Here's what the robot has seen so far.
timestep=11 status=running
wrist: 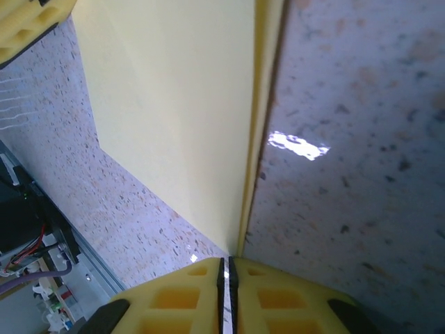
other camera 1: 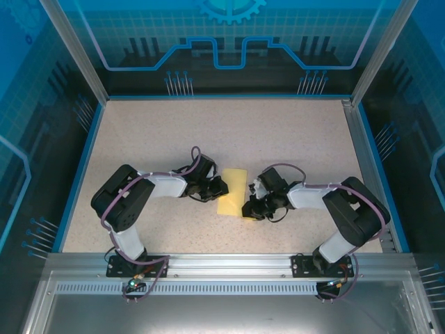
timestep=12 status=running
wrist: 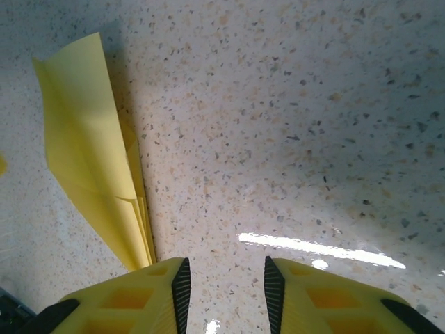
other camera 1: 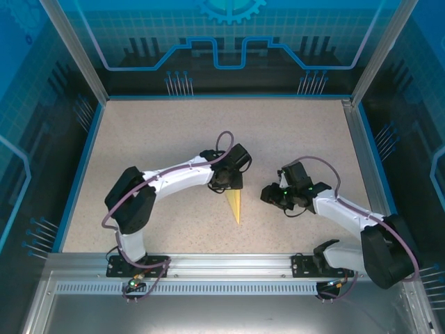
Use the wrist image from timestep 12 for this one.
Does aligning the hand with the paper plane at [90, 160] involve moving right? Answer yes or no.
no

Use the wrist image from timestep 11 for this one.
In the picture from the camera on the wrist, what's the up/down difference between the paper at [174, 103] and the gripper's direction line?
5 cm up

